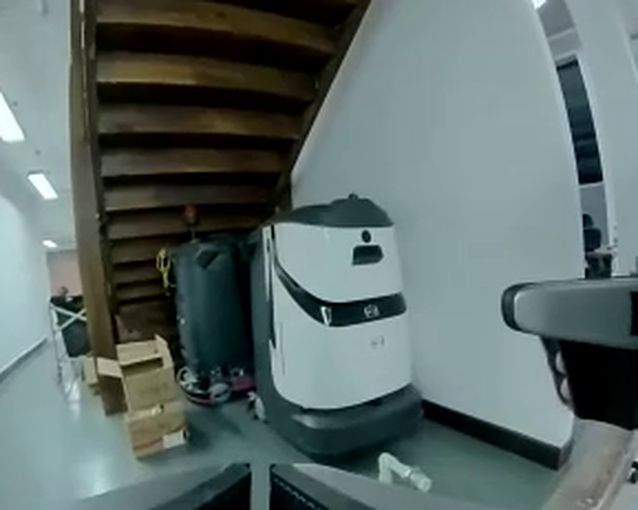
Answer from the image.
Query: camera distance: the spot at (175, 202) less than the spot at (422, 400)?
Result: nope
Query: Please tell me the depth of the spot at (7, 497) as seen from the camera.
Result: 0.77 m
Query: Please compare the spot at (396, 270) and the spot at (173, 277) and say which is nearer to the camera.
Result: the spot at (396, 270)
Query: How far into the scene is the spot at (268, 43), counting from the camera?
Result: 1.50 m
Query: Along the viewing direction, how far away is the spot at (65, 80)?
Result: 2.04 m
